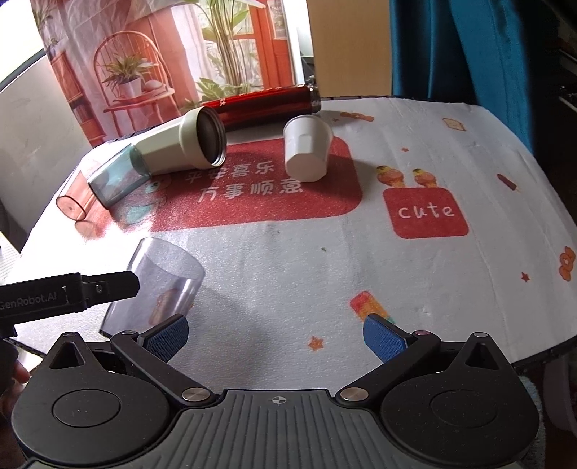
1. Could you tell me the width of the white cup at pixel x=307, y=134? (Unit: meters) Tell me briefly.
To fit around the white cup at pixel x=307, y=134, the fingers should spread 0.052 m.
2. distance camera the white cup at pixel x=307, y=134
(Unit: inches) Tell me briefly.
The white cup at pixel x=307, y=134 has a depth from the camera of 11.4 in.
